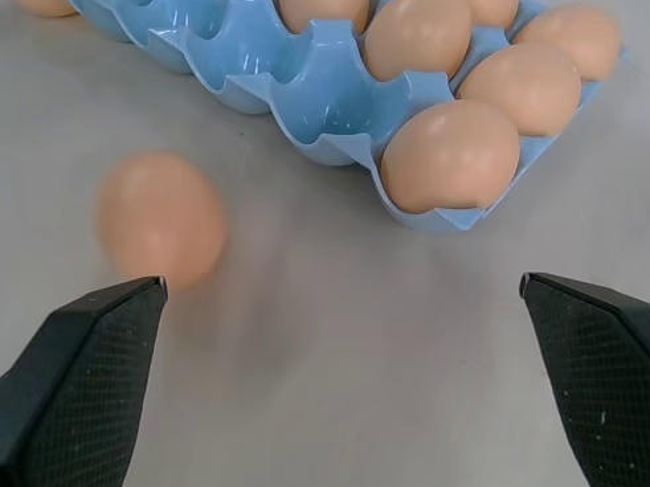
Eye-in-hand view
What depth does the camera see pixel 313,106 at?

22.2 cm.

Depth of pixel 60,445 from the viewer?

6.0 cm.

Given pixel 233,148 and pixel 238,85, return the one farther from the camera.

Pixel 233,148.

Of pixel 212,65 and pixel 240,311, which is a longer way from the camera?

Pixel 212,65.

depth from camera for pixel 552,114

20.0 cm.

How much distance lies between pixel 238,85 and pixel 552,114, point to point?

12.0 cm.

